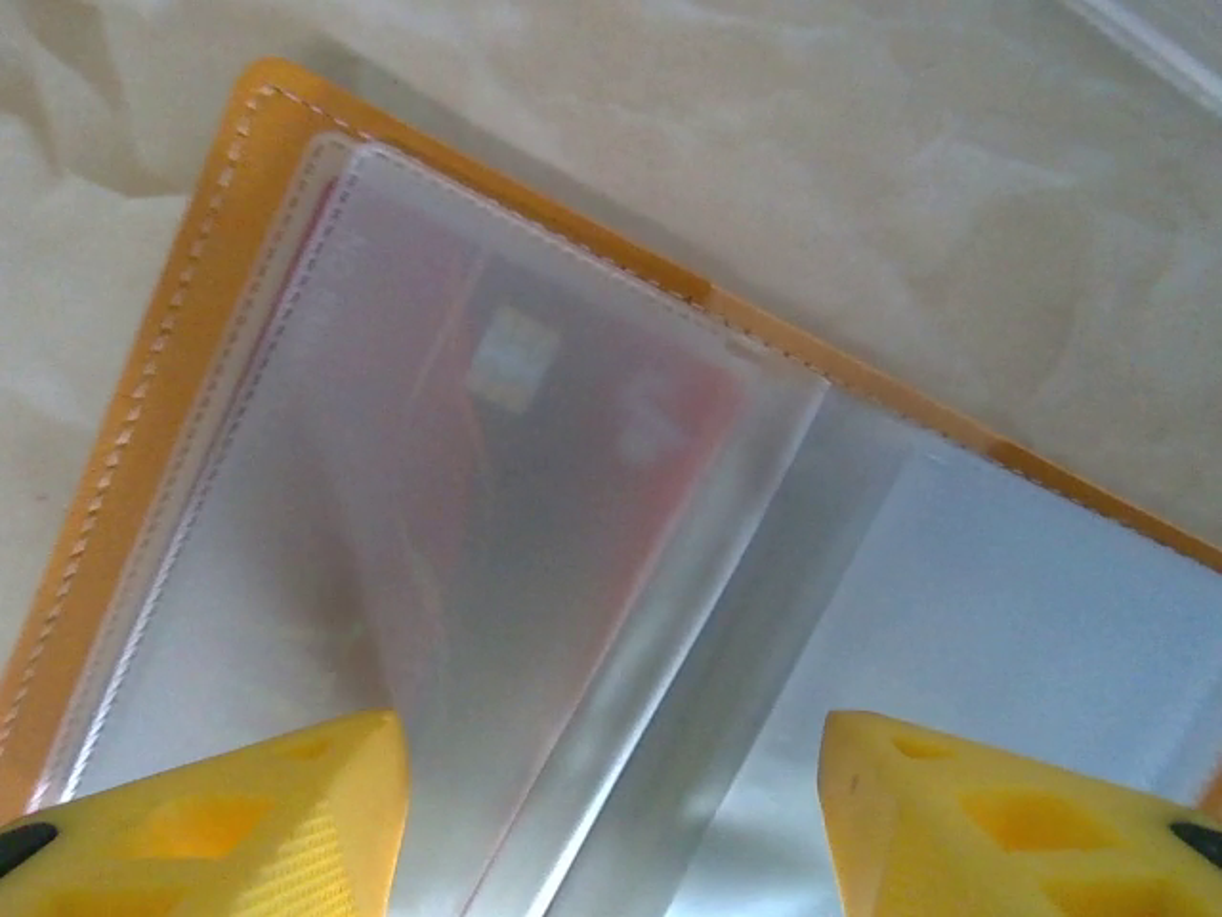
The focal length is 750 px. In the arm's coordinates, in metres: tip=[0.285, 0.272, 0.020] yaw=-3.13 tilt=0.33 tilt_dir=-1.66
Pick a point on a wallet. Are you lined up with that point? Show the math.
Wallet: at (174, 383)
Spot straight below the gripper: (615, 743)
Error right in the picture ~ -0.053 m
Error up in the picture ~ 0.046 m
Picture right, in the arm's axes = (cos(yaw), sin(yaw)) = (cos(-3.13), sin(-3.13)) = (-1.000, -0.012)
Picture up, in the arm's axes = (-sin(yaw), cos(yaw)) = (0.012, -1.000)
Move = error right * picture right + error up * picture up = -0.053 * (-1.000, -0.012) + 0.046 * (0.012, -1.000) = (0.054, -0.045) m
Goal = tip + move = (0.285, 0.272) + (0.054, -0.045) = (0.339, 0.227) m
Distance to move = sqrt(0.054**2 + (-0.045)**2) = 0.070 m
Lined up (within 0.02 m)? 0.070 >= 0.02, so no
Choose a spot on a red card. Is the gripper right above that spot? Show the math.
Red card: at (575, 480)
Spot straight below the gripper: (615, 743)
Error right in the picture ~ -0.005 m
Error up in the picture ~ 0.034 m
Picture right, in the arm's axes = (cos(yaw), sin(yaw)) = (cos(-3.13), sin(-3.13)) = (-1.000, -0.012)
Picture up, in the arm's axes = (-sin(yaw), cos(yaw)) = (0.012, -1.000)
Move = error right * picture right + error up * picture up = -0.005 * (-1.000, -0.012) + 0.034 * (0.012, -1.000) = (0.005, -0.034) m
Goal = tip + move = (0.285, 0.272) + (0.005, -0.034) = (0.290, 0.238) m
Distance to move = sqrt(0.005**2 + (-0.034)**2) = 0.034 m
Lined up (within 0.02 m)? 0.034 >= 0.02, so no
